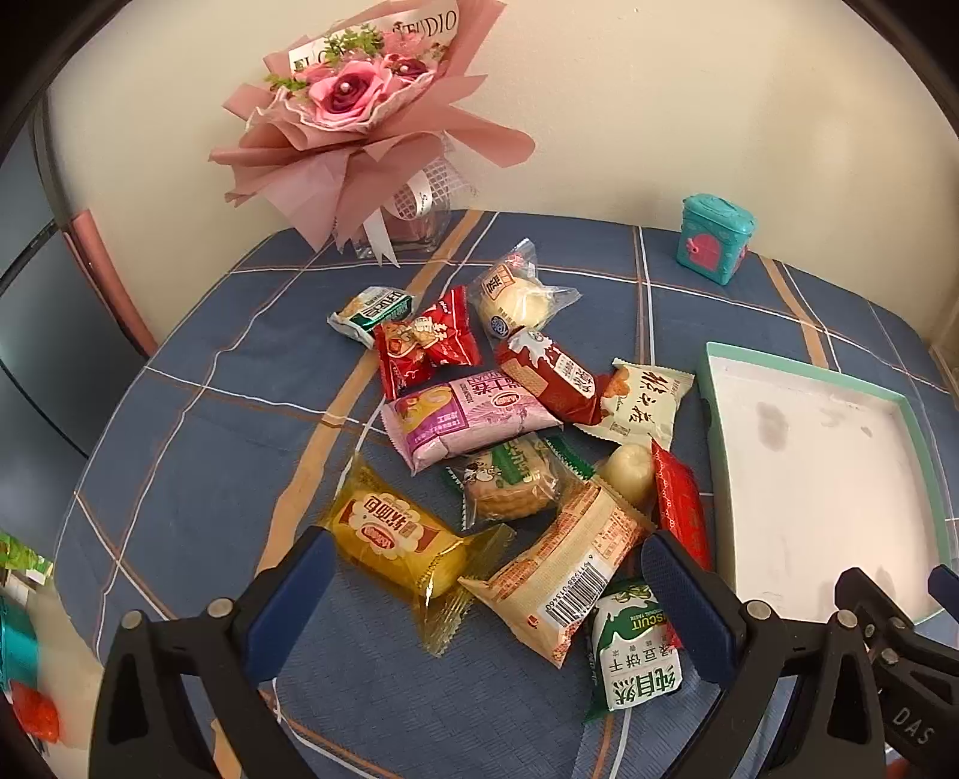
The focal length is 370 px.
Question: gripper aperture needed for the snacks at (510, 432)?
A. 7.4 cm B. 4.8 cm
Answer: B

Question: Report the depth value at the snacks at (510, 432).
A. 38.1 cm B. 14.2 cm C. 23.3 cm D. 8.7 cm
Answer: C

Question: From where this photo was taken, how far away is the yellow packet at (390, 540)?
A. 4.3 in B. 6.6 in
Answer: B

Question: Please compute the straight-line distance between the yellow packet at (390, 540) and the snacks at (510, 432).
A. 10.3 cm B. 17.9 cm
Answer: A

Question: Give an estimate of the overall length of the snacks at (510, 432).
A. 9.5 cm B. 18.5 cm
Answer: A

